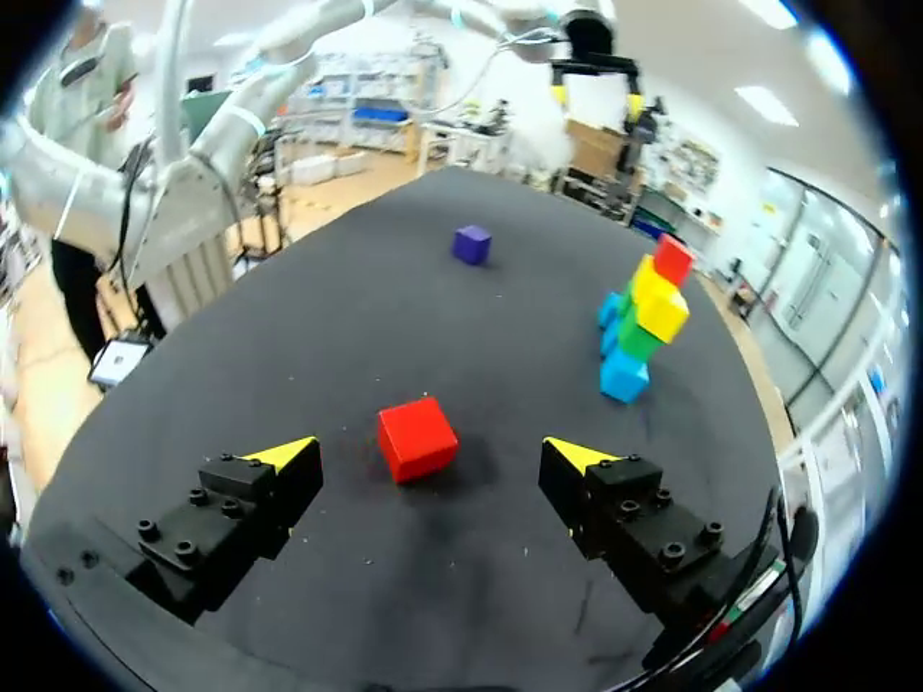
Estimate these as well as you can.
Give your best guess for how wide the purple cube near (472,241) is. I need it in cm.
3.7 cm.
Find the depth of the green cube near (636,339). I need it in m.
0.203 m.
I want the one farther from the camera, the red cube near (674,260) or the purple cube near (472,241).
The purple cube.
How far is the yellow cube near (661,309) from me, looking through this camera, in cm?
18.1 cm.
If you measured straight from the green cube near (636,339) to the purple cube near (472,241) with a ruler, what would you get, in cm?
18.7 cm.
